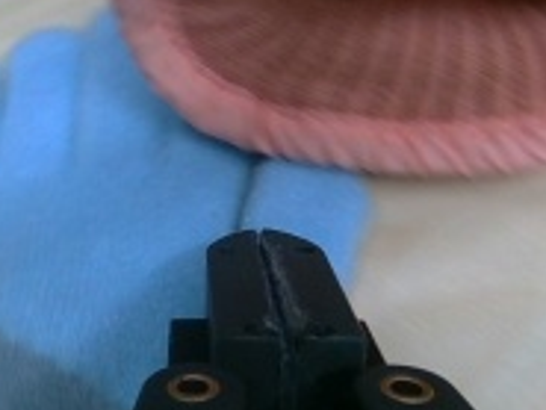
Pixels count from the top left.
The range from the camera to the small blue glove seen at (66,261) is 97mm.
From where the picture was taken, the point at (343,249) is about 112mm away.
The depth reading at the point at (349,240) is 116mm.
